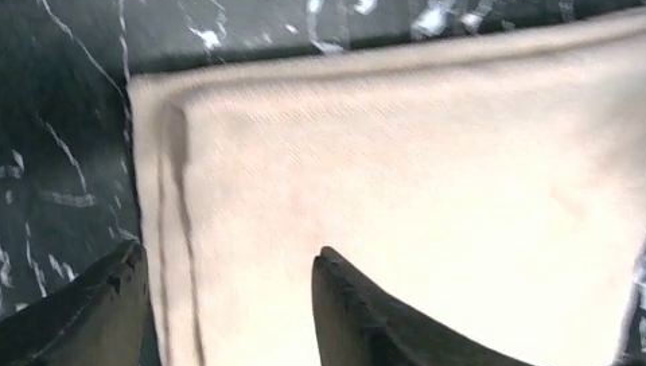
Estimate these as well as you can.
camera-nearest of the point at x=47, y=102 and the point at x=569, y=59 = The point at x=47, y=102.
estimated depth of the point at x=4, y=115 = 15.7 centimetres.
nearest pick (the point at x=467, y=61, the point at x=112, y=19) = The point at x=112, y=19.
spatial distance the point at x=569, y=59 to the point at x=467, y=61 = 5.5 centimetres.
